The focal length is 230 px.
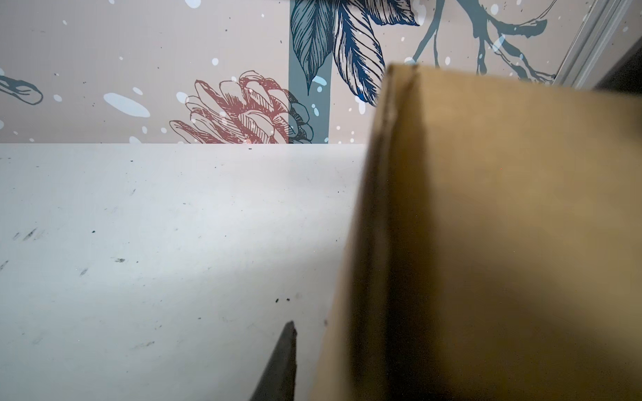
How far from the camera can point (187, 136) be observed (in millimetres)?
443

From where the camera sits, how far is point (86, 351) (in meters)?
0.146

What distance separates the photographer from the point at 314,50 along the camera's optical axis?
0.431 metres

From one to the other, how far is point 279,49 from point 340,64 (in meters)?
0.120

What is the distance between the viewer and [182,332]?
0.161m

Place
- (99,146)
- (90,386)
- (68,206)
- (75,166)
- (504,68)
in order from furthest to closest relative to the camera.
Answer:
(504,68)
(99,146)
(75,166)
(68,206)
(90,386)

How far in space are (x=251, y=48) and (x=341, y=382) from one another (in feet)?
1.514

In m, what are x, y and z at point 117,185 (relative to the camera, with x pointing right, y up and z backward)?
(-0.254, 0.018, -0.288)

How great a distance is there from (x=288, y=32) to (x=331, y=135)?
19.6 cm

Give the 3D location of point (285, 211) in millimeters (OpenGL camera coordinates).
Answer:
(-42, -13, -281)

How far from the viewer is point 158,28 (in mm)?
359

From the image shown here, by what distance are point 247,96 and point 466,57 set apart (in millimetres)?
470

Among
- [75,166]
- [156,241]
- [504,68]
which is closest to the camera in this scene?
[156,241]

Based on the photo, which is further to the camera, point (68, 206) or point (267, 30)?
point (267, 30)

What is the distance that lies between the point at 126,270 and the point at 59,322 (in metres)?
0.046

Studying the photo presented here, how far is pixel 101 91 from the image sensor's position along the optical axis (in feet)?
1.241

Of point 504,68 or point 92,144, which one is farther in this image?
point 504,68

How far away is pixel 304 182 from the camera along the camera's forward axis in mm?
342

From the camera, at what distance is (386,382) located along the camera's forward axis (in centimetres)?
9.8

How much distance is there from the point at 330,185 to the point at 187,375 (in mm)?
251

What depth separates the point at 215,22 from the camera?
14.76 inches

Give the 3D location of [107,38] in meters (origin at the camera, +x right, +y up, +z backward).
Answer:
(-0.328, 0.233, -0.349)

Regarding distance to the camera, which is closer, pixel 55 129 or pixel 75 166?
pixel 75 166
